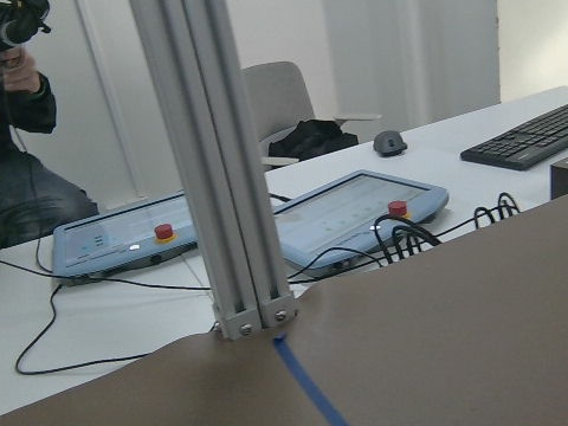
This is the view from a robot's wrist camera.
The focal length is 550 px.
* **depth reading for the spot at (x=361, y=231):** 74.0 cm
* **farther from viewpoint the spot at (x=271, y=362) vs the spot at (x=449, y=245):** the spot at (x=449, y=245)
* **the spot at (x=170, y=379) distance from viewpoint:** 40.8 cm
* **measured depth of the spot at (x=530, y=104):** 115.0 cm
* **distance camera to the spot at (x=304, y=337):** 42.8 cm
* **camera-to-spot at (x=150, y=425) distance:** 37.0 cm
